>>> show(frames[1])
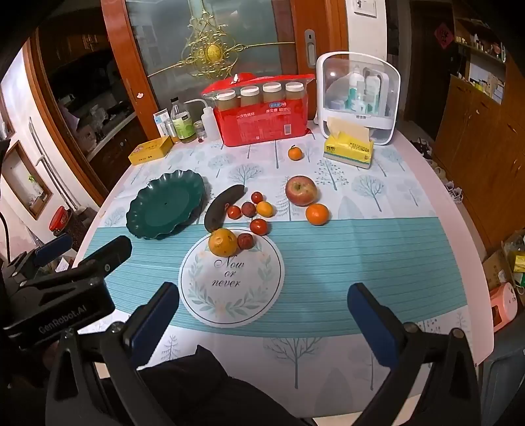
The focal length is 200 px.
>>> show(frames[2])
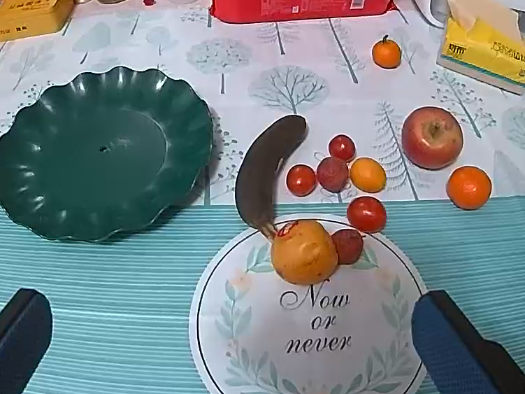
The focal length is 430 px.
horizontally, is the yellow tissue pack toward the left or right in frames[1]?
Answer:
left
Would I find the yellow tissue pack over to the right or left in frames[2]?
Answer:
right
